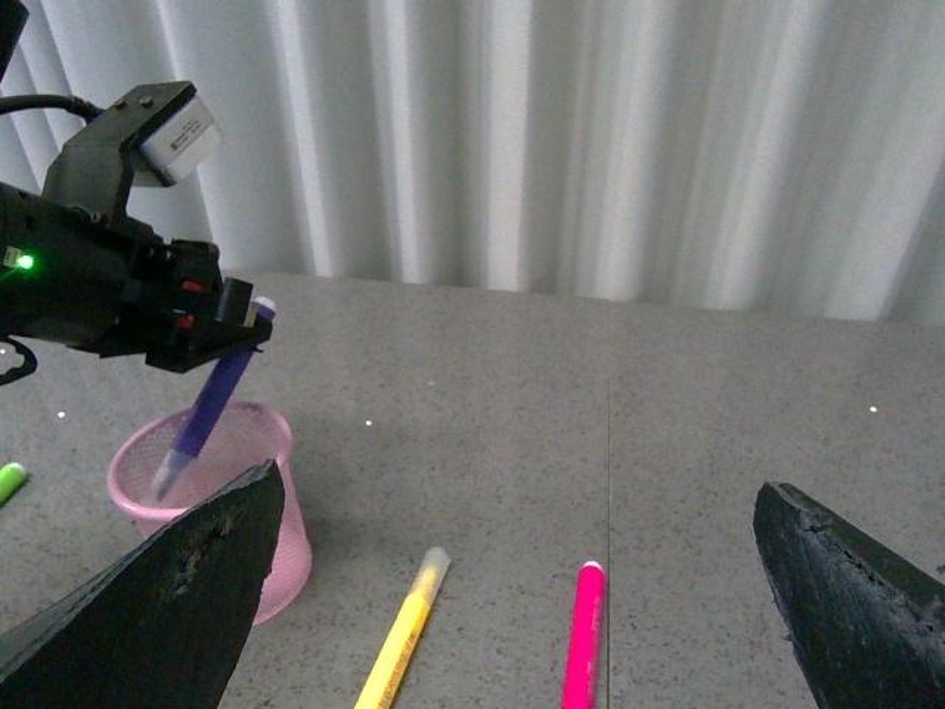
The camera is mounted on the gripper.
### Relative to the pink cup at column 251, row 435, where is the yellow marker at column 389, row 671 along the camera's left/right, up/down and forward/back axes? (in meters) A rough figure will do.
0.08m to the right, then 0.11m down, then 0.04m back.

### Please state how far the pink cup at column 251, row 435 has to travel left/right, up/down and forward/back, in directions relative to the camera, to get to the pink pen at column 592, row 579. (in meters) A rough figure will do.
0.19m to the right, then 0.08m down, then 0.01m forward.

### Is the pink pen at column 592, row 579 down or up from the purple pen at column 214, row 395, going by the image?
Down.

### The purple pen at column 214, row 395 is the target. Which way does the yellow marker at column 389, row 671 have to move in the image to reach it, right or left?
Left.

